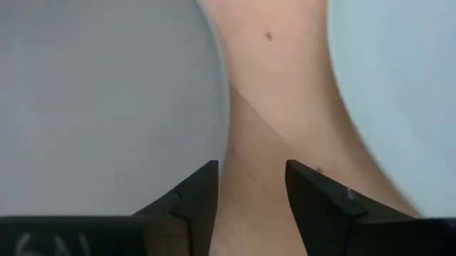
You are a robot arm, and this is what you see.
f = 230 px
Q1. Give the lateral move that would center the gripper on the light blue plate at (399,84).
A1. Right by 67 mm.

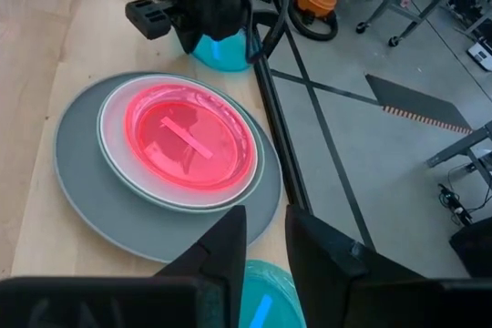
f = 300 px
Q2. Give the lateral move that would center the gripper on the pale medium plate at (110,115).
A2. Left by 141 mm.

